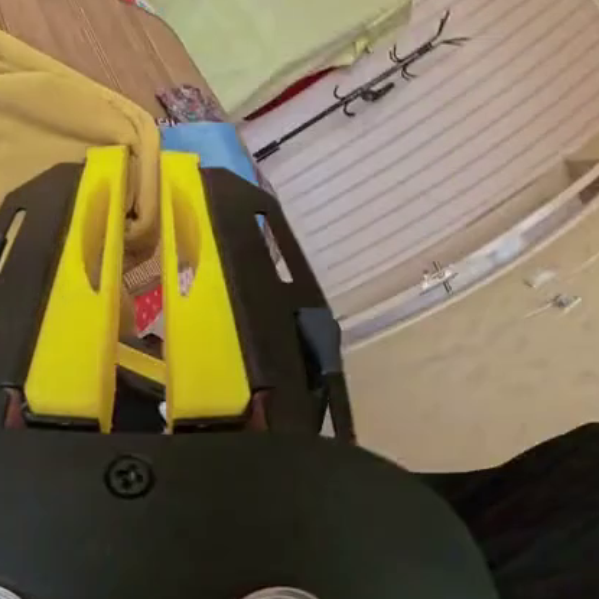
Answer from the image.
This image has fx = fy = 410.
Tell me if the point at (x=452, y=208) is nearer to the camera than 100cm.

No.

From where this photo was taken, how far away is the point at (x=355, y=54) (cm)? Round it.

It's about 207cm away.

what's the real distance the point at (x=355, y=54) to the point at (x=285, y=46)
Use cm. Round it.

Best guess: 47cm.

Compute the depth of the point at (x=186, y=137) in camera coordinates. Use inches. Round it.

That's 29in.

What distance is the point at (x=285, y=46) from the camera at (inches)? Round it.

It's about 72in away.

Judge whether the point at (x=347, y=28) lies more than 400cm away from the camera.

No.

